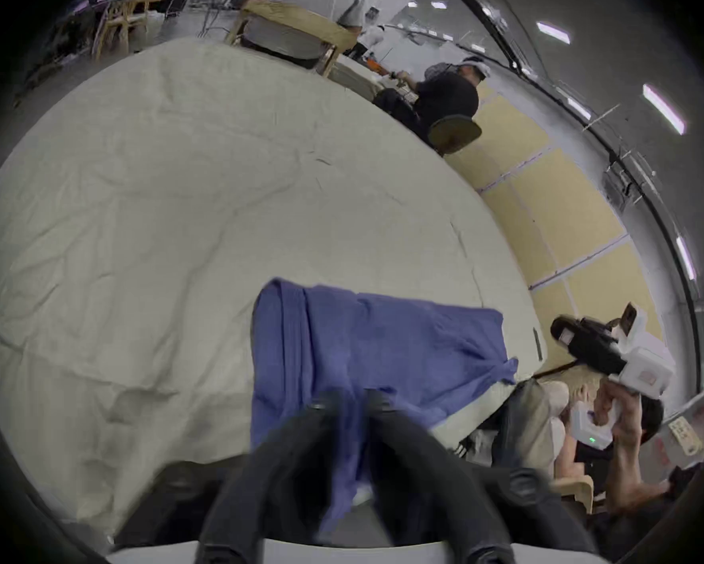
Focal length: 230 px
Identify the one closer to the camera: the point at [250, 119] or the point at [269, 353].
the point at [269, 353]
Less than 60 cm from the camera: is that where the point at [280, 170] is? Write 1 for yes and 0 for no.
1
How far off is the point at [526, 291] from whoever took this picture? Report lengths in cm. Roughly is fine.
about 103 cm
